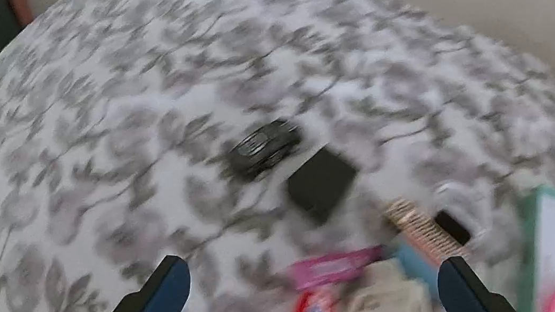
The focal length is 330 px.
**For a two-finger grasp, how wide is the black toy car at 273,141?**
Roughly 33 mm

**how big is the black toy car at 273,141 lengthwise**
Roughly 70 mm

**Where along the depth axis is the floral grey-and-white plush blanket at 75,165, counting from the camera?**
Roughly 277 mm

